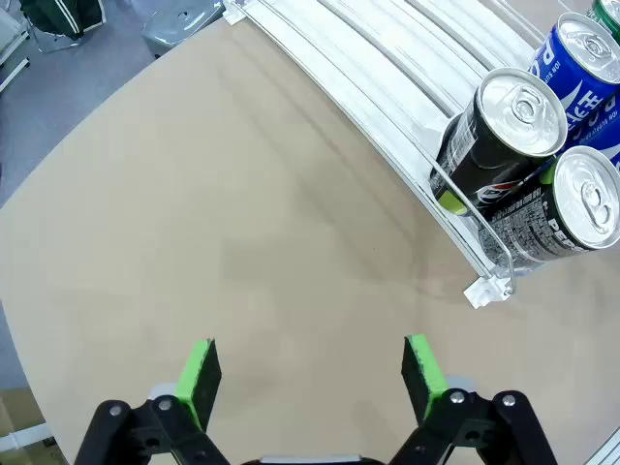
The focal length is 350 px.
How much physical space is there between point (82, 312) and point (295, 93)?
0.291 m

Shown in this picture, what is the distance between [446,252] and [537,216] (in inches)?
4.22

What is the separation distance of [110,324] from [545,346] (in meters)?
0.381

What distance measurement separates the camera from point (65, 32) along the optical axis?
4.276 feet

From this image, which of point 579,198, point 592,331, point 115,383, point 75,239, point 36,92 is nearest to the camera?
point 579,198

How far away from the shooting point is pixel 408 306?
0.828 feet

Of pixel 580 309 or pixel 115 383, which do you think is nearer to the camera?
pixel 580 309

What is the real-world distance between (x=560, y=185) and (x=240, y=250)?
0.745 ft

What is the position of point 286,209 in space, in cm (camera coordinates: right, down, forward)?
(-2.0, -2.0, 27.7)

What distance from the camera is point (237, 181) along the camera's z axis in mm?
286

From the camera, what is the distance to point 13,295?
298 mm

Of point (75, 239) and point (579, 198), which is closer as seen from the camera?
point (579, 198)

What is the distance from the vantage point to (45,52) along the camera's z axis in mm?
1580

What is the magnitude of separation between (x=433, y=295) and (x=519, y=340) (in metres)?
0.085

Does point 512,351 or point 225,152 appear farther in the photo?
point 225,152

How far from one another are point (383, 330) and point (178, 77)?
30.8 cm

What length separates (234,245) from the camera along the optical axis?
0.906 ft

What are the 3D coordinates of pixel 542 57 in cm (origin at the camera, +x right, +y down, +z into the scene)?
(13.8, -10.6, 15.6)

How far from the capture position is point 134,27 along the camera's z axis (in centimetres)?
150.4

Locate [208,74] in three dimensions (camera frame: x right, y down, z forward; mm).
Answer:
(-102, -160, 311)

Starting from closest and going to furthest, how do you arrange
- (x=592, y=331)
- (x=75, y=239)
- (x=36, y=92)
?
(x=592, y=331)
(x=75, y=239)
(x=36, y=92)

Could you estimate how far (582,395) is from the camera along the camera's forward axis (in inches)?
8.51

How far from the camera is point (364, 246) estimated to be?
264 millimetres
